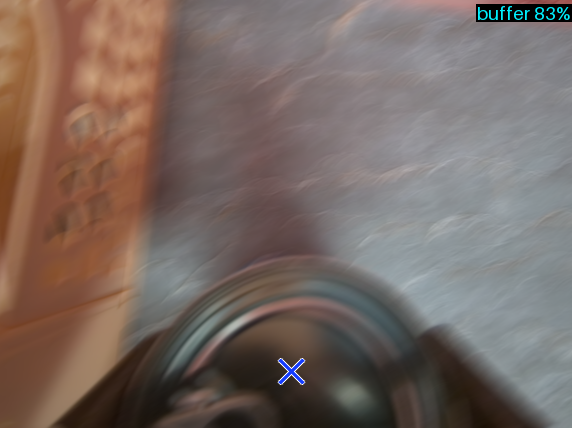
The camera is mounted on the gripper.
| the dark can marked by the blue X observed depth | 3in |
